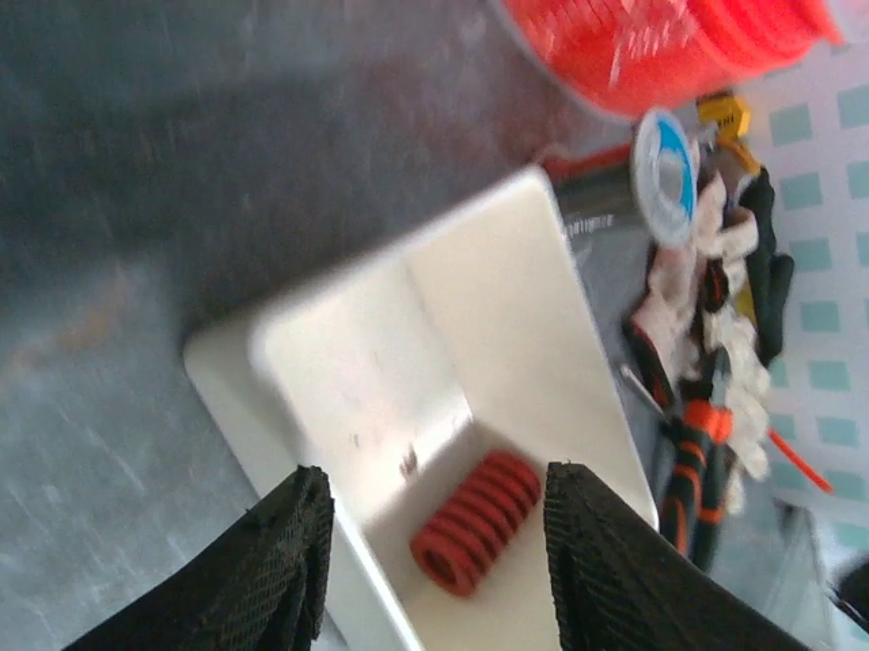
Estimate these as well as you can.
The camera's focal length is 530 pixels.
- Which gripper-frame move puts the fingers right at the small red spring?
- right: 0.5 cm, down: 8.2 cm, forward: 7.0 cm
